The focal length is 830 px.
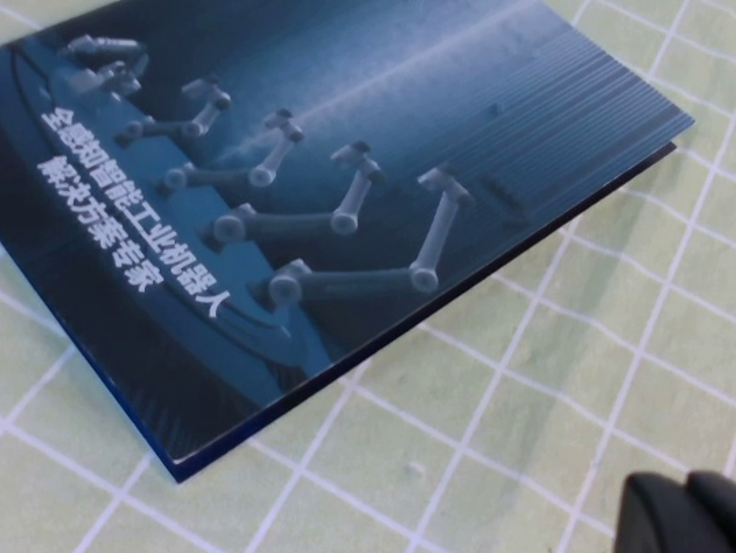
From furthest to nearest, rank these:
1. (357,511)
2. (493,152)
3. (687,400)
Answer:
(493,152)
(687,400)
(357,511)

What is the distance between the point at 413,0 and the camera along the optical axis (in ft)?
1.419

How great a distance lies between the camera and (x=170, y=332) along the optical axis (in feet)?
1.025

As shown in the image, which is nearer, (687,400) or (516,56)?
(687,400)

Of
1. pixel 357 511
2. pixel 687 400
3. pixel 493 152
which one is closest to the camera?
pixel 357 511

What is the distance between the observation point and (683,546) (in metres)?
0.092

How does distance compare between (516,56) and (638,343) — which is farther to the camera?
(516,56)

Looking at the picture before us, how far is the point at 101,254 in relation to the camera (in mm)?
325

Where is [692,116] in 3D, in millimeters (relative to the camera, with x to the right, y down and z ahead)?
(165, -81, 431)

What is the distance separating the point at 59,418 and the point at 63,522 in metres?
0.037

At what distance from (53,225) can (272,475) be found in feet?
0.434

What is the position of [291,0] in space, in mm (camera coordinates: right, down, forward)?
(-38, -136, 417)

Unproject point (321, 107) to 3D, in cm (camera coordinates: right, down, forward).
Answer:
(-2.1, -7.8, 38.4)

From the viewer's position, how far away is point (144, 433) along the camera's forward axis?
0.294 m

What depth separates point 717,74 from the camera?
452mm

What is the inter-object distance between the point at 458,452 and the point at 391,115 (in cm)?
16.3

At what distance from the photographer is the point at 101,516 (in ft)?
0.913

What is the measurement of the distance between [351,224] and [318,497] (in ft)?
0.387

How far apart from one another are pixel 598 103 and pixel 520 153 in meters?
0.059

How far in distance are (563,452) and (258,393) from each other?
0.393ft

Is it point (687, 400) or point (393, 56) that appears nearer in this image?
point (687, 400)

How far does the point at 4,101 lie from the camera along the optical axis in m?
0.355

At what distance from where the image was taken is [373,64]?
0.404 meters
